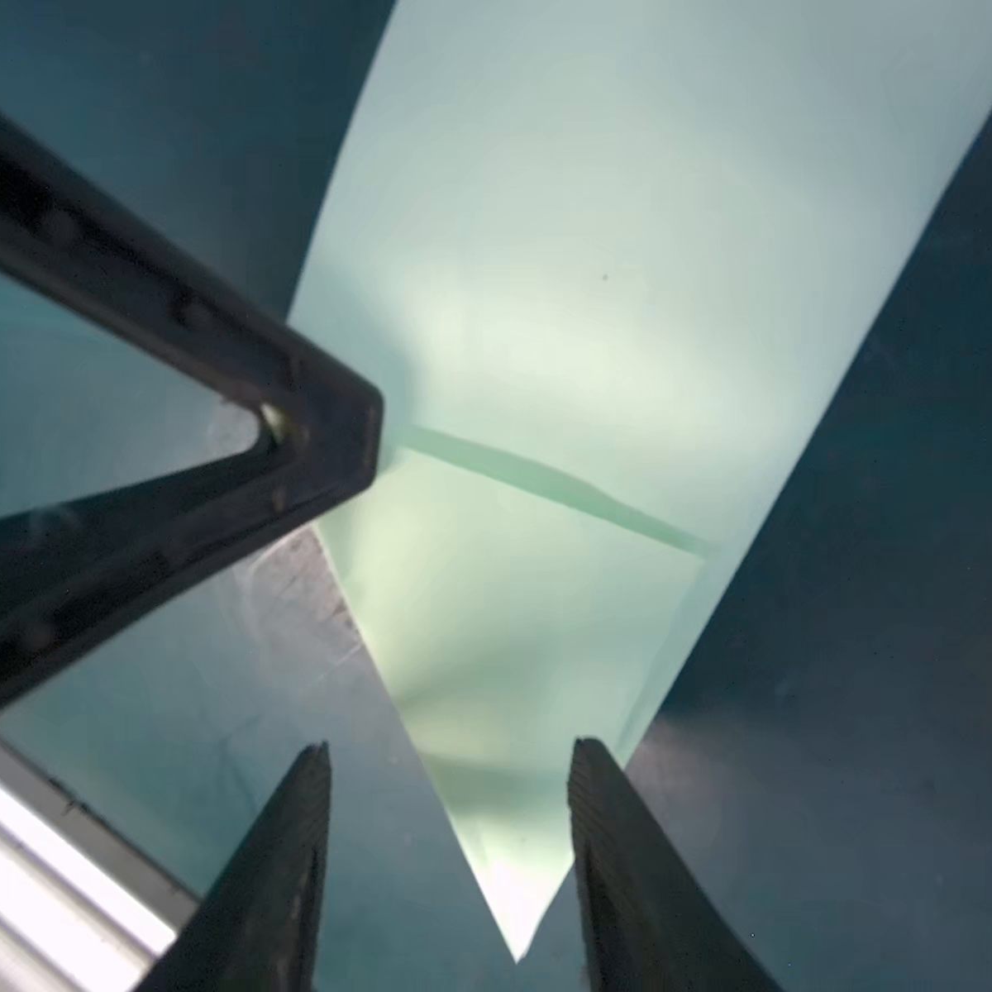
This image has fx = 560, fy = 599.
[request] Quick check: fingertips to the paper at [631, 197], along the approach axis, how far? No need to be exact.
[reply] Approximately 6 cm.
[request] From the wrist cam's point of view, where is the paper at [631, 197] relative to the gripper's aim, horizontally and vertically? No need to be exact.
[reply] 4 cm right, 8 cm up.
